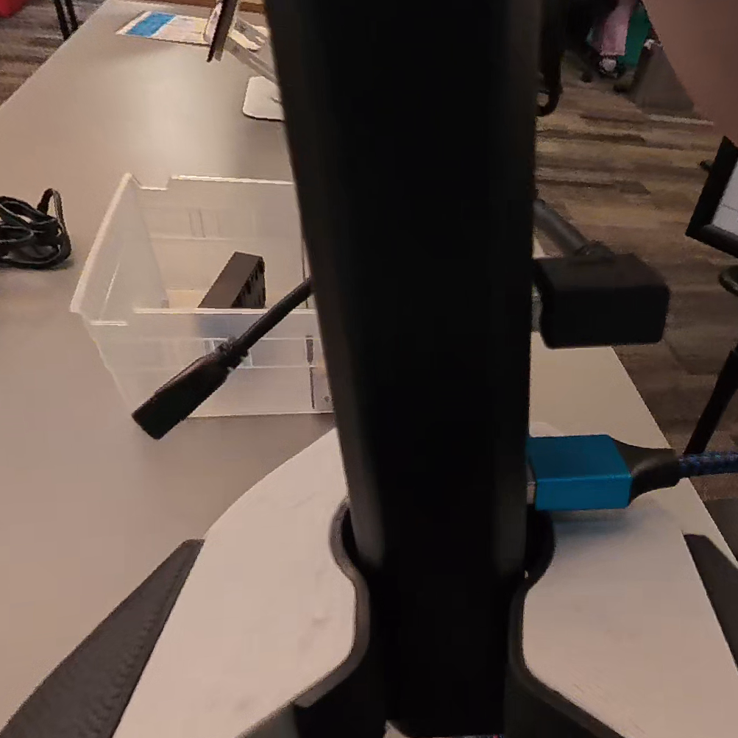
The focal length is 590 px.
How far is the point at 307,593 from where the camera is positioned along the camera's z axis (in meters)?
0.08

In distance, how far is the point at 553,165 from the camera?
3037 mm

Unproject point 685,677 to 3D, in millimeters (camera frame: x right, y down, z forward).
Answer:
(38, 37, 61)

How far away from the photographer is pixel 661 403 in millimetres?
1624

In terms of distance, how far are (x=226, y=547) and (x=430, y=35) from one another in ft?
0.23

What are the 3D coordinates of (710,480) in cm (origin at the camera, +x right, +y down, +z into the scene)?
(88.6, 28.9, 139.7)

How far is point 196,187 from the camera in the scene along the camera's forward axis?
0.58 metres

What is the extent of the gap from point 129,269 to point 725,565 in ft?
1.71

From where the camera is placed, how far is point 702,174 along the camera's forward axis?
3104 mm

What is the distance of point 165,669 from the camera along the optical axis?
71 millimetres

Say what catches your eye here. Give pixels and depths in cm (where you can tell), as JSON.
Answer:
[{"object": "blue USB plug", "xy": [580, 472], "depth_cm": 8.5}, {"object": "loose black connector", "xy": [182, 397], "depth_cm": 26.3}, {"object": "long black USB hub", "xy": [403, 145], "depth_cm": 6.1}, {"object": "clear plastic bin", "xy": [197, 313]}, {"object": "black plug", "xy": [599, 299], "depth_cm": 7.2}]

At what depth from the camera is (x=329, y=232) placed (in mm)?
66

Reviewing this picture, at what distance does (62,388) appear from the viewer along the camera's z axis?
502mm
